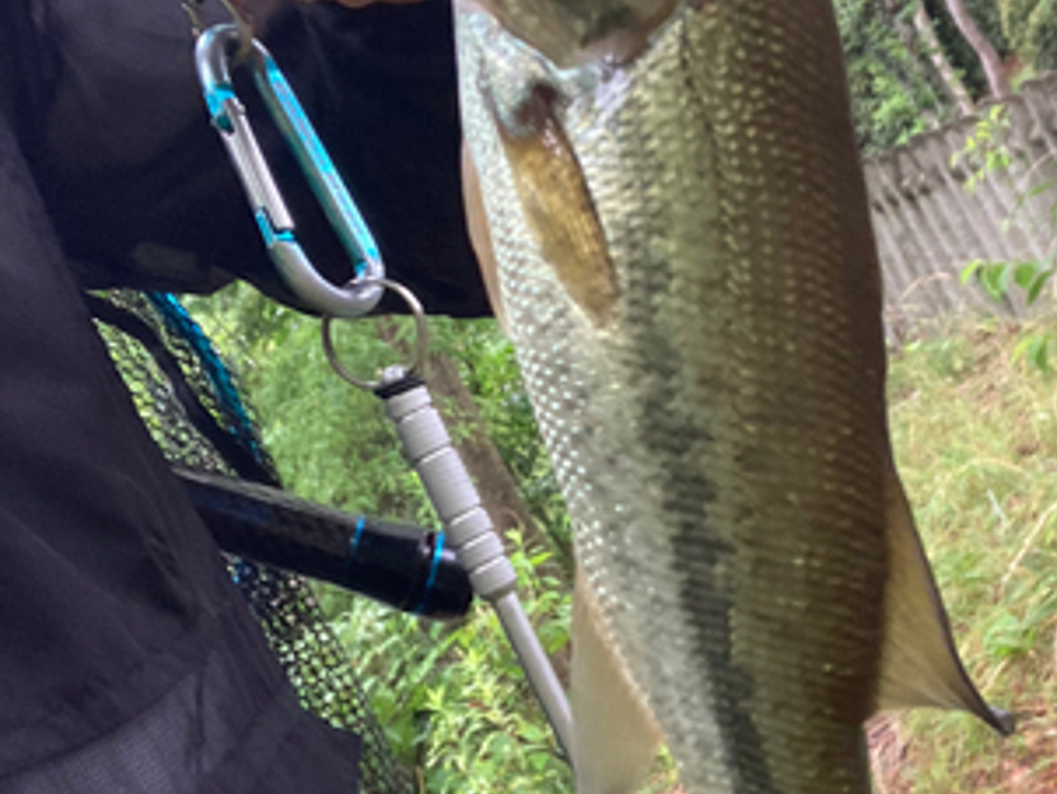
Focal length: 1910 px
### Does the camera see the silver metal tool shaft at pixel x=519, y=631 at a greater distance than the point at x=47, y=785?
yes

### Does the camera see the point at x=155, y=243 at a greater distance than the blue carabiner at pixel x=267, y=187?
yes

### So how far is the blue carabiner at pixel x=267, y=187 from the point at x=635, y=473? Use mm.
102mm

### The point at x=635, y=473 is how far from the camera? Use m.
0.341m

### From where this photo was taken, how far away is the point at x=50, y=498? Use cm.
36.7cm

